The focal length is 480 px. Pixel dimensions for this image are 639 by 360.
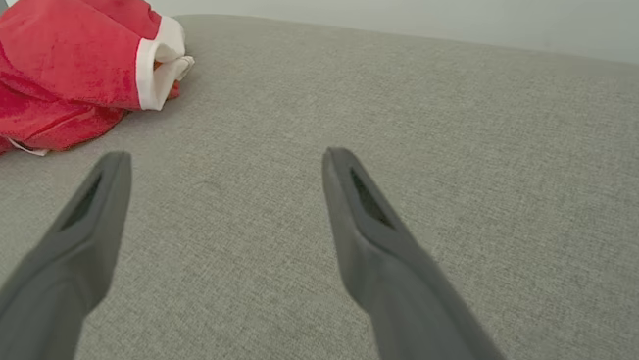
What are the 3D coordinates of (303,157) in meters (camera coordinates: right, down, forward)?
(-0.010, -0.014, 0.287)

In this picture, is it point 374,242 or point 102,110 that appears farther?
point 102,110

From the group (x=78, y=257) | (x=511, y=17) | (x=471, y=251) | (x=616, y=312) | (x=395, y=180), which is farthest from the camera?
(x=511, y=17)

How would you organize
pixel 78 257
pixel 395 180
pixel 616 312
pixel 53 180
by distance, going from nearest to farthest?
1. pixel 78 257
2. pixel 616 312
3. pixel 395 180
4. pixel 53 180

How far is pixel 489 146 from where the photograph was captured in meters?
0.279

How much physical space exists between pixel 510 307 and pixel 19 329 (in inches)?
7.30

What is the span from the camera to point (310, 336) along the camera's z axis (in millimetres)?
204

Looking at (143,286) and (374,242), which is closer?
(374,242)

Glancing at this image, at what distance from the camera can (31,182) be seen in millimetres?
312

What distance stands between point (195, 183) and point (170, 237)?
41 millimetres

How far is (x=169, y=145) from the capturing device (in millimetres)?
316

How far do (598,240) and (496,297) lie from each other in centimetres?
5.4

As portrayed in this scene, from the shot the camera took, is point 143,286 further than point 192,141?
No

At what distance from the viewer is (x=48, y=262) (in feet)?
0.242

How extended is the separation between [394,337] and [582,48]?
1.792ft

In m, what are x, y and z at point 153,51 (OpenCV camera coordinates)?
(-0.113, -0.088, 0.311)

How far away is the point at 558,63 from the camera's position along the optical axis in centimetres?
35.6

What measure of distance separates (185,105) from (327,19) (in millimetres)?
373

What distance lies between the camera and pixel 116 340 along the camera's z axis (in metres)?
0.214

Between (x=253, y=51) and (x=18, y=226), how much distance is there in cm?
24.6

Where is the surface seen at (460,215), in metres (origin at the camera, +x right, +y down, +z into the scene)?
(0.066, 0.016, 0.242)

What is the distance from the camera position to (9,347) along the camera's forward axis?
0.060 metres

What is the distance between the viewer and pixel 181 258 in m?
0.242
